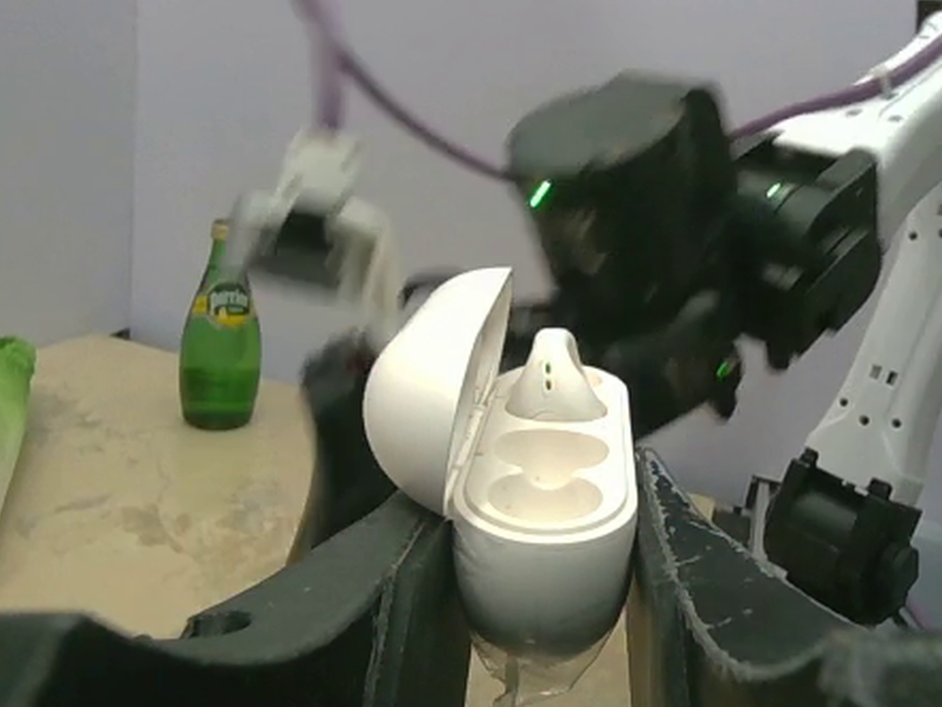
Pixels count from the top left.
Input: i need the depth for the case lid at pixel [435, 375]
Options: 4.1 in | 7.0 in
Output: 4.1 in
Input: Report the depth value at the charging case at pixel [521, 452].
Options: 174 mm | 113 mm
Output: 113 mm
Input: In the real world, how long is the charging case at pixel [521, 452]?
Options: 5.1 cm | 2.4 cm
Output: 5.1 cm
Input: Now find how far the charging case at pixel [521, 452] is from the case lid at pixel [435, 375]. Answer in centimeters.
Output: 1.7 cm
